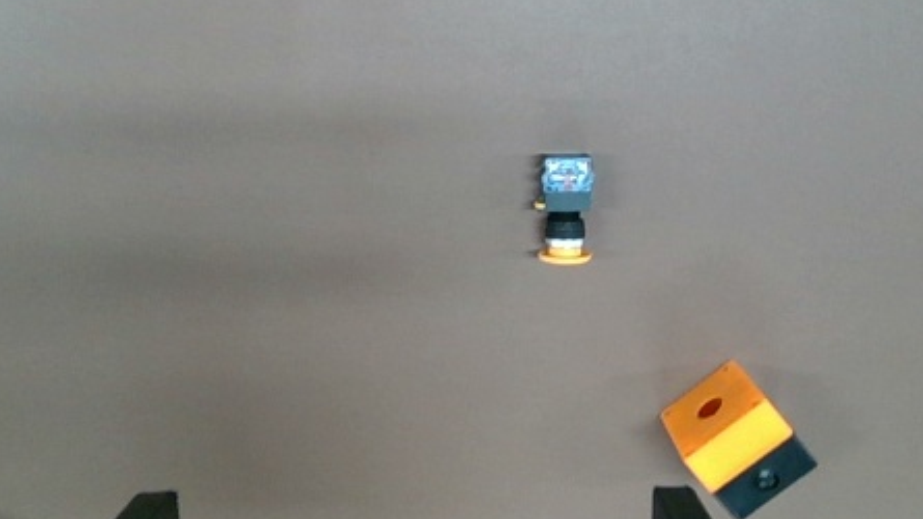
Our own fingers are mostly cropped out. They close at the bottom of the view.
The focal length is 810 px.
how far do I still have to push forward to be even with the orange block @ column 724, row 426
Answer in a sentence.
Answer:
The fingertips would draw level with the orange block @ column 724, row 426 after a forward move of 0.379 metres.
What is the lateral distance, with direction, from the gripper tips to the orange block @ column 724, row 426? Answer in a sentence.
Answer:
To line the gripper up with the orange block @ column 724, row 426, it needs to move 0.192 metres right.
